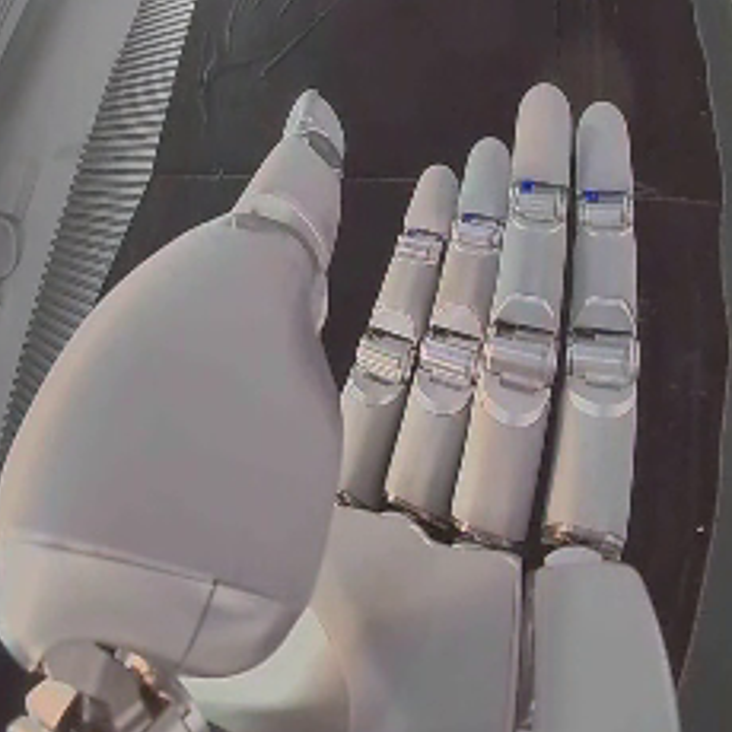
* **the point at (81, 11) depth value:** 139 centimeters.
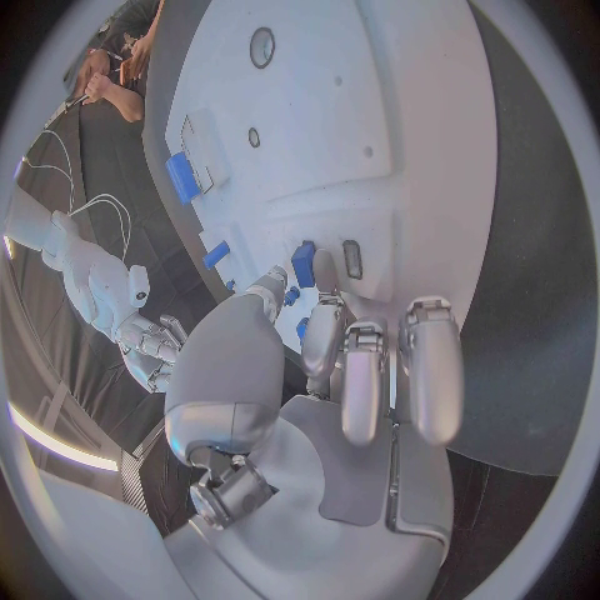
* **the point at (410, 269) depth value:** 9 centimeters.
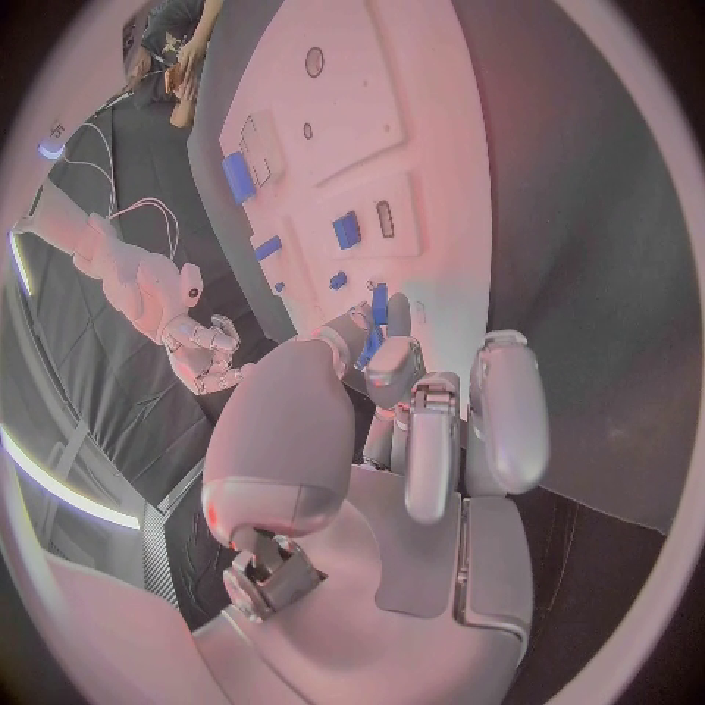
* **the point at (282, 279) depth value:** 32 centimeters.
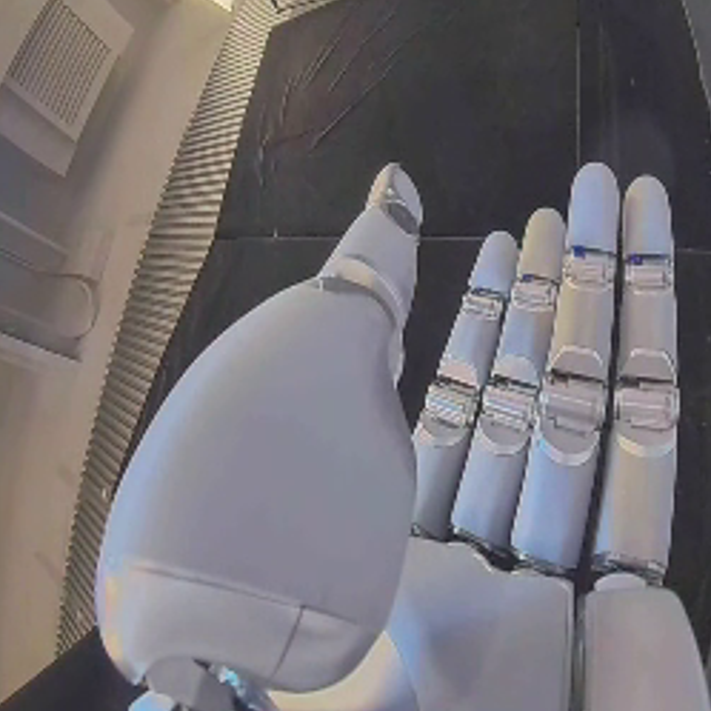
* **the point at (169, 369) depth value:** 111 centimeters.
